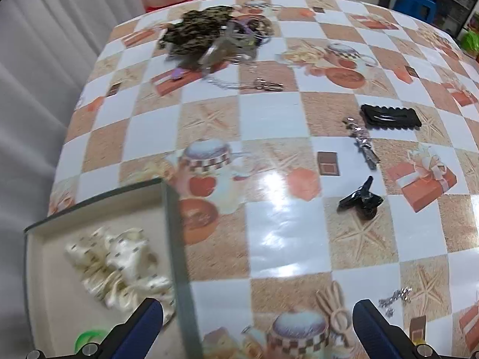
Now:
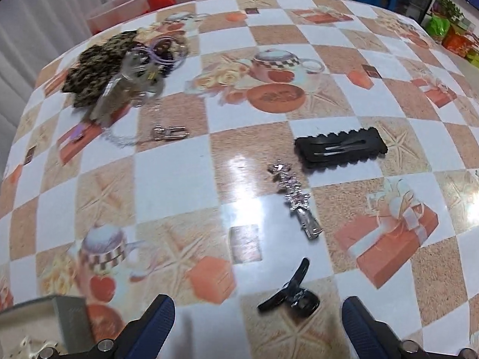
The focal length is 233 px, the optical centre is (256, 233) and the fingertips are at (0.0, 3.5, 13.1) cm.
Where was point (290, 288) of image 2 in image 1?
[364, 190]
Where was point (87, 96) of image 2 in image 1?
[194, 46]
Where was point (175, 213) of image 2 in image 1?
[275, 137]
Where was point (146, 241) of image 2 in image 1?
[251, 152]
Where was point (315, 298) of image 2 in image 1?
[376, 207]
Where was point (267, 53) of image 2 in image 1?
[335, 45]
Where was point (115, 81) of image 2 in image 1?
[221, 40]
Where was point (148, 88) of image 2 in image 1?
[246, 52]
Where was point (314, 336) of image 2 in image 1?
[374, 236]
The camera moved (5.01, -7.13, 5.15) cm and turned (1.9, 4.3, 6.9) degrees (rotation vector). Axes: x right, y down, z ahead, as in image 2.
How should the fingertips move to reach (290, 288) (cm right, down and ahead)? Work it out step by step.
Match in image 1: (364, 190)
Lens distortion: large, but it has little effect on this depth
With the camera's turn undone = (364, 190) rotated by (-1.9, -4.3, -6.9) degrees = (338, 188)
Shift in y = 188 - 288 = -100 px
Pixels from centre = 188 - 233 = -45 px
Depth = (focal length · move down - pixels from centre · move ahead) / shift = (233 · (-7.13) - (-45) · 5.15) / (-100) = (-1661.29 - (-231.75)) / (-100) = -1429.54 / (-100) = 14.3 cm
Right of the camera = (x - centre x) · depth / focal length = (290 - 256) · 14.3 / 233 = 2.1 cm
Down from the camera = (y - centre y) · depth / focal length = (288 - 233) · 14.3 / 233 = 3.4 cm
From the fingertips = (right, down, depth) - fingertips = (2.1, 3.4, 14.3) - (0.0, 3.5, 13.1) = (2.1, -0.1, 1.2) cm
Would the fingertips close on that exact spot? maybe
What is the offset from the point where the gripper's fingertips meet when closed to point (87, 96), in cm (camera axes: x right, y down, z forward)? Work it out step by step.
Match in image 1: (194, 46)
Lens distortion: too large to triangulate
Depth by eye ≈ 14.8 cm
Right of the camera ≈ -16.1 cm
Down from the camera ≈ -13.0 cm
From the fingertips = (right, down, depth) - fingertips = (-16.1, -13.0, 14.8) - (0.0, 3.5, 13.1) = (-16.1, -16.5, 1.7) cm
Would the fingertips close on that exact spot? no
